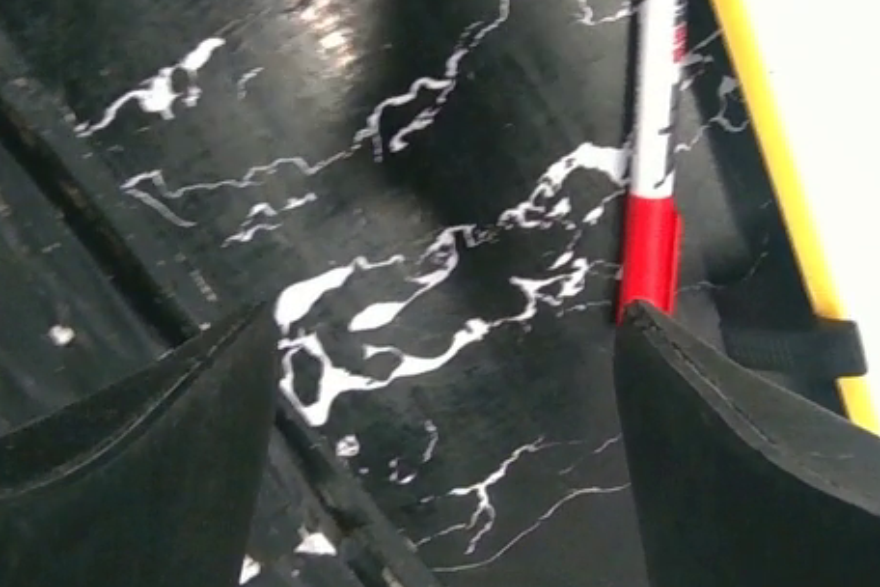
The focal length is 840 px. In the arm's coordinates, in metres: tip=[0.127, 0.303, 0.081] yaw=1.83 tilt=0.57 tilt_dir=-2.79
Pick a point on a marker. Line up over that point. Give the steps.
Marker: at (660, 16)
Spot straight below the gripper: (459, 203)
Offset right in the picture ≈ 0.045 m
Offset up in the picture ≈ 0.048 m
Picture right, in the arm's axes = (cos(yaw), sin(yaw)) = (cos(1.83), sin(1.83)) = (-0.256, 0.967)
Picture up, in the arm's axes = (-sin(yaw), cos(yaw)) = (-0.967, -0.256)
Move = offset right · picture right + offset up · picture up = 0.045 · (-0.256, 0.967) + 0.048 · (-0.967, -0.256) = (-0.058, 0.031) m
Target = tip + move = (0.127, 0.303) + (-0.058, 0.031) = (0.069, 0.334) m
Distance to move = √((-0.058)² + 0.031²) = 0.066 m
Lined up before moving (within 0.02 m)? 0.066 ≥ 0.02, so no
